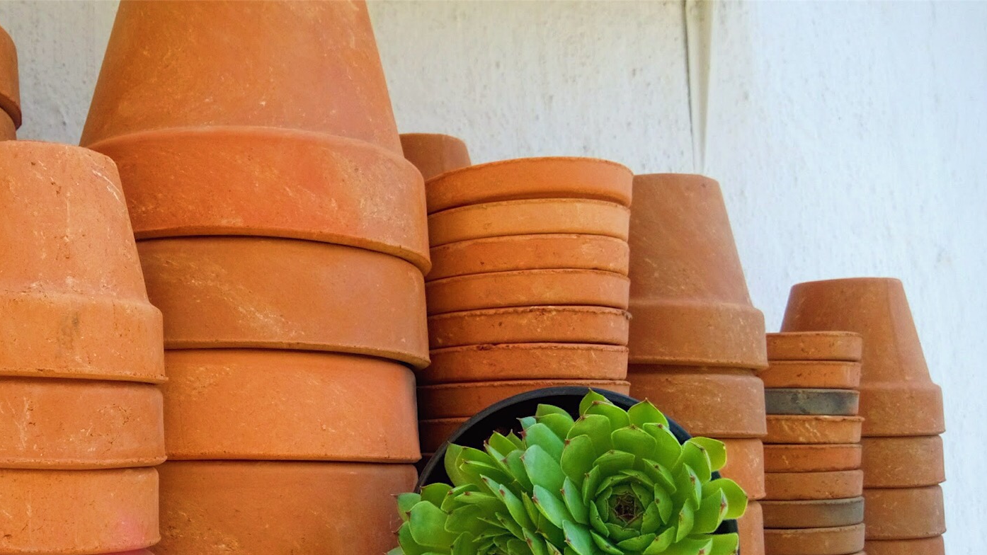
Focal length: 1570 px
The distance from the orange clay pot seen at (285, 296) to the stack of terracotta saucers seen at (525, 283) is twelve centimetres.
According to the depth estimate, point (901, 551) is eighty-six centimetres from the camera.
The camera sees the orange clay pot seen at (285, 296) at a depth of fifty-six centimetres.
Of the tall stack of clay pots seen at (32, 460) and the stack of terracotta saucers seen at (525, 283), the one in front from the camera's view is the tall stack of clay pots.
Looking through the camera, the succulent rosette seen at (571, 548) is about forty-eight centimetres away.
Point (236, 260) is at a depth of fifty-six centimetres.
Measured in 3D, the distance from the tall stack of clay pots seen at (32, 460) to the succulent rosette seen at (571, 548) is seventeen centimetres.
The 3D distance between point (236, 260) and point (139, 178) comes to five centimetres.
